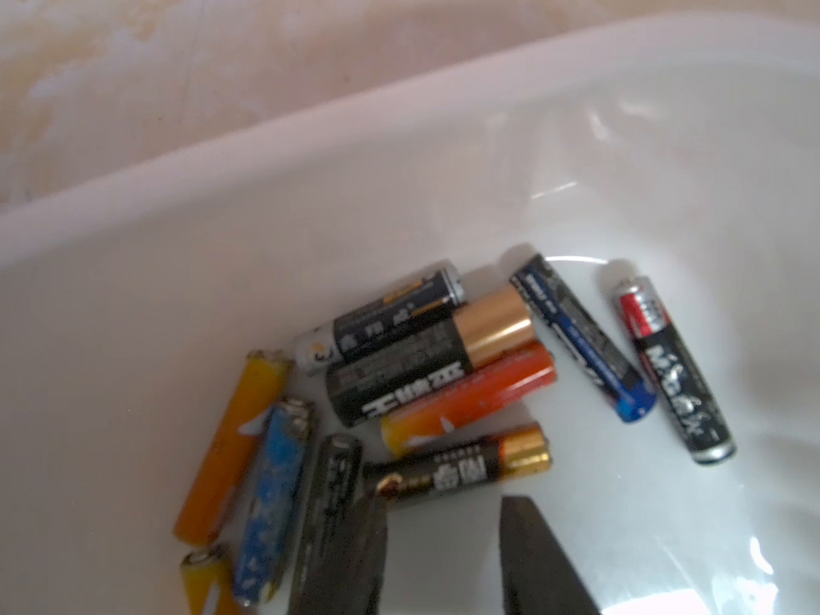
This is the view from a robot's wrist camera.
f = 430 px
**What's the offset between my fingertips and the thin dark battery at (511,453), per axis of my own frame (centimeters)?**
right 1.7 centimetres, then up 1.1 centimetres, then forward 0.7 centimetres

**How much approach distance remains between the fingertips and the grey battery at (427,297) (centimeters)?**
2.4 centimetres

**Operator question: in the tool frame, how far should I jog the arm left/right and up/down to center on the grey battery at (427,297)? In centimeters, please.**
left 0.2 centimetres, then up 4.0 centimetres

